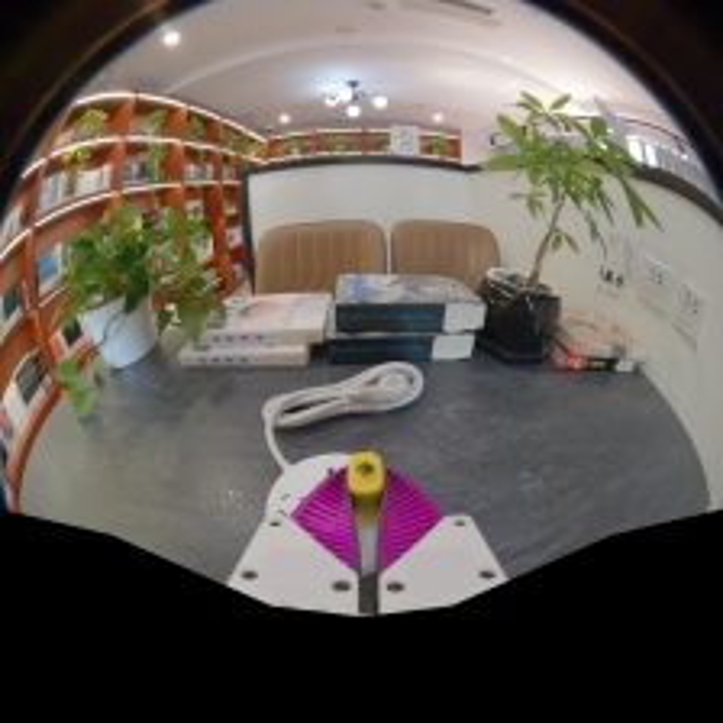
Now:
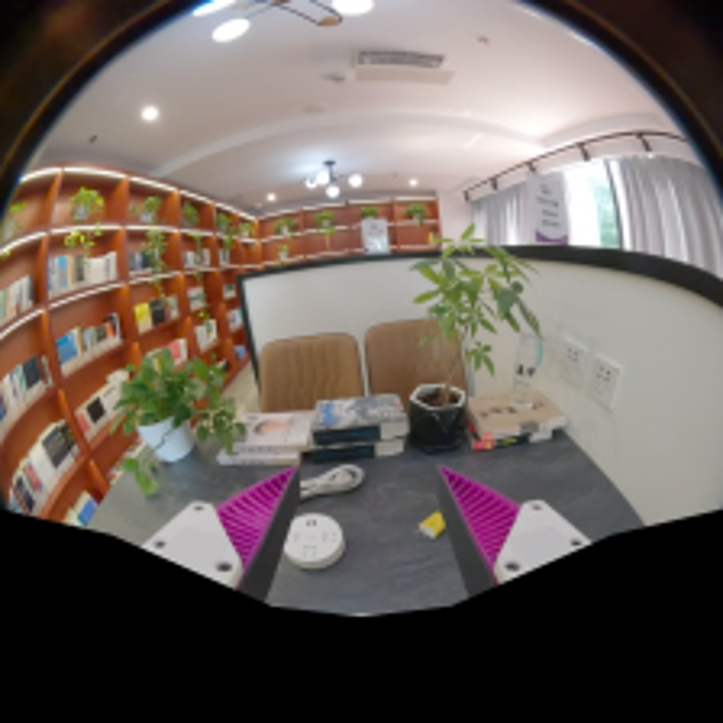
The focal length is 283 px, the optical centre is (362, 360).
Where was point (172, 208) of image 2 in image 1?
[178, 121]
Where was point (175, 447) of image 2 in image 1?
[128, 344]
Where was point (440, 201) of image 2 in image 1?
[463, 141]
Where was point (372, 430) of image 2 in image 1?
[432, 314]
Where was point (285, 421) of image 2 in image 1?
[288, 302]
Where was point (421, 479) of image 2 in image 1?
[507, 399]
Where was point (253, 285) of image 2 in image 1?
[257, 181]
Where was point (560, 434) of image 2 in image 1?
[637, 370]
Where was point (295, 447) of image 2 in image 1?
[302, 334]
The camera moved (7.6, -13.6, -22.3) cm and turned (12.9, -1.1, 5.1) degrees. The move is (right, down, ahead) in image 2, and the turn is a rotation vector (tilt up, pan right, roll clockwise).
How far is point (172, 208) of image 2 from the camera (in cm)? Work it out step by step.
Same point in image 1: (178, 121)
Lens distortion: too large to triangulate
Estimated depth: about 192.1 cm
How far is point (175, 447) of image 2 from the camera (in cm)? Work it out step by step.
Same point in image 1: (128, 344)
Lens distortion: too large to triangulate
Estimated depth: about 60.5 cm
